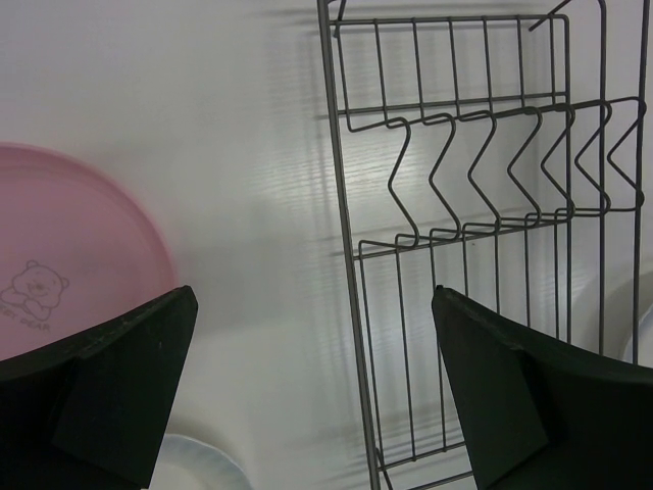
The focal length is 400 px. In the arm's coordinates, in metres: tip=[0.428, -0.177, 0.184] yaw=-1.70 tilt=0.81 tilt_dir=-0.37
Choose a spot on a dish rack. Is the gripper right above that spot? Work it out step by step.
Dish rack: at (538, 92)
Spot straight below the gripper: (268, 250)
Gap right in the picture ≈ 0.235 m
Gap up in the picture ≈ 0.131 m
Picture right, in the arm's axes = (cos(yaw), sin(yaw)) = (cos(-1.70), sin(-1.70)) = (-0.129, -0.992)
Picture up, in the arm's axes = (-sin(yaw), cos(yaw)) = (0.992, -0.129)
Move = gap right × picture right + gap up × picture up = 0.235 × (-0.129, -0.992) + 0.131 × (0.992, -0.129) = (0.100, -0.250) m
Goal = tip + move = (0.428, -0.177) + (0.100, -0.250) = (0.528, -0.427) m
Length of the move = √(0.100² + (-0.250)²) = 0.269 m
Lined up (within 0.02 m)? 0.269 ≥ 0.02, so no
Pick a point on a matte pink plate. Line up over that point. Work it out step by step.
Matte pink plate: at (85, 257)
Spot straight below the gripper: (268, 250)
Gap right in the picture ≈ -0.131 m
Gap up in the picture ≈ -0.002 m
Picture right, in the arm's axes = (cos(yaw), sin(yaw)) = (cos(-1.70), sin(-1.70)) = (-0.129, -0.992)
Picture up, in the arm's axes = (-sin(yaw), cos(yaw)) = (0.992, -0.129)
Move = gap right × picture right + gap up × picture up = -0.131 × (-0.129, -0.992) + (-0.002) × (0.992, -0.129) = (0.015, 0.130) m
Goal = tip + move = (0.428, -0.177) + (0.015, 0.130) = (0.443, -0.047) m
Length of the move = √(0.015² + 0.130²) = 0.131 m
Already lined up (within 0.02 m)? 0.131 ≥ 0.02, so no
